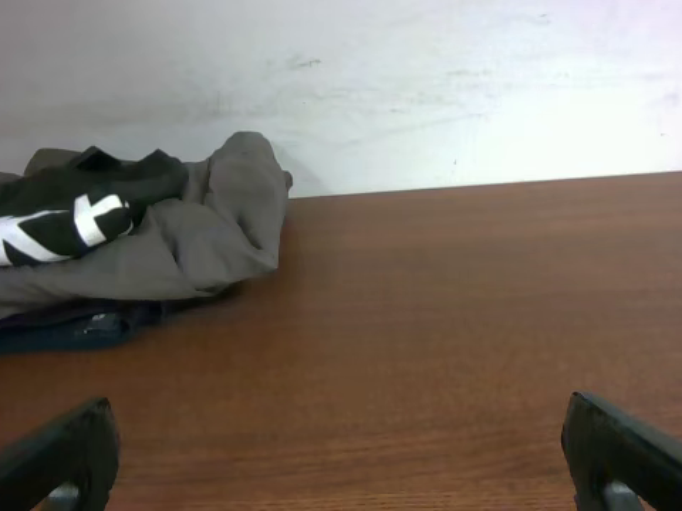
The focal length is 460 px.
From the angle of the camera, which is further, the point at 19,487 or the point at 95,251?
the point at 95,251

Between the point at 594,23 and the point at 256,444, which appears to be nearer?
the point at 256,444

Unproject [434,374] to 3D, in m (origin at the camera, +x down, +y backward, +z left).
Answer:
(0.086, -0.332, -0.067)

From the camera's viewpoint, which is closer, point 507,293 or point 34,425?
point 34,425

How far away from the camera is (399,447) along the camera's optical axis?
0.281 metres

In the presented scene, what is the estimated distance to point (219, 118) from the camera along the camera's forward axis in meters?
0.581

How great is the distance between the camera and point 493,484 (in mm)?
255

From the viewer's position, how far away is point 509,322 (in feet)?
1.227

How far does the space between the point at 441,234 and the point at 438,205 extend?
0.078 metres

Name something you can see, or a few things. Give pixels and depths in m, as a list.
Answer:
- white wall (456, 85): 0.558 m

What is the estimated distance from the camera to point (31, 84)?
56.4 centimetres

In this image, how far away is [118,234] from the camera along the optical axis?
0.376m

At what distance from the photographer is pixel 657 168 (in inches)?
23.95

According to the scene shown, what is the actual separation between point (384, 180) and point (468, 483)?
430mm

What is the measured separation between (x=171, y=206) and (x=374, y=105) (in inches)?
11.17

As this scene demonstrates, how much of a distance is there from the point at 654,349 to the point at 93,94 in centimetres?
64.5

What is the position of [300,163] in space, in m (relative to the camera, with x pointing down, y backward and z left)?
(-0.121, -0.609, 0.053)

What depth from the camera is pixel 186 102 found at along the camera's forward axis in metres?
0.572
